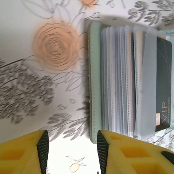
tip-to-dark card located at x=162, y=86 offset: 0.084 meters right, 0.008 meters up, 0.053 meters forward
